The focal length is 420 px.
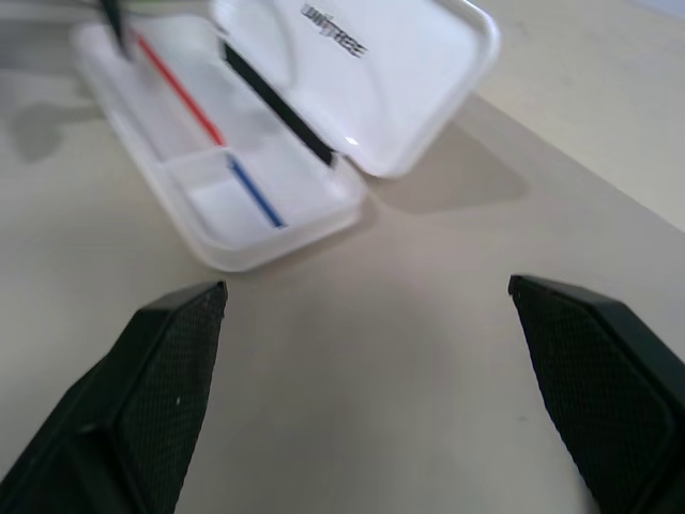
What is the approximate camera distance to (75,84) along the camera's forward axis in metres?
0.254

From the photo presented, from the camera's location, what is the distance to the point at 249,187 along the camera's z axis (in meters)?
0.211

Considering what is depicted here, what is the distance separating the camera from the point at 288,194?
21.5 cm

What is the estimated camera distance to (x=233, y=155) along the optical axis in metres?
0.225

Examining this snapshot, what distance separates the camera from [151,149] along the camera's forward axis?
0.218m

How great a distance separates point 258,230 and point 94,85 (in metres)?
0.141

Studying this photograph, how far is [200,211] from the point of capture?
0.665ft

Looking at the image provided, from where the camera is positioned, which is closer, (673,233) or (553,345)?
(553,345)

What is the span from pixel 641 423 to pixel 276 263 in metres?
0.155

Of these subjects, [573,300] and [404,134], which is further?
[404,134]

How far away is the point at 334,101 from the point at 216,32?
0.122 metres

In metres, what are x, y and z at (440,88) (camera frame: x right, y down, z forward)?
(0.049, -0.079, 0.196)

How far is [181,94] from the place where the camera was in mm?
248

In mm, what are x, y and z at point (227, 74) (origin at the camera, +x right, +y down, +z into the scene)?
(-70, -117, 270)

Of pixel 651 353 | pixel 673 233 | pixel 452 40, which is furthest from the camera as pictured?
pixel 673 233

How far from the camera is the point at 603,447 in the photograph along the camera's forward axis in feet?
0.223

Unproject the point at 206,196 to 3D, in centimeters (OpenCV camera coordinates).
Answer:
(-6.4, -3.0, 20.9)

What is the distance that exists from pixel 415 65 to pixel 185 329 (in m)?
0.178

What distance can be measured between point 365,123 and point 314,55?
5.5 cm

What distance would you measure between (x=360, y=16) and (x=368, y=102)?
1.80 inches

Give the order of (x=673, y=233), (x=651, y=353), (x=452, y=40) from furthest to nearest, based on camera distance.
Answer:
(x=673, y=233) > (x=452, y=40) > (x=651, y=353)

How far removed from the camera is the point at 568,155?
30.2cm

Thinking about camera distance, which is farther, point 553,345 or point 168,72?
point 168,72
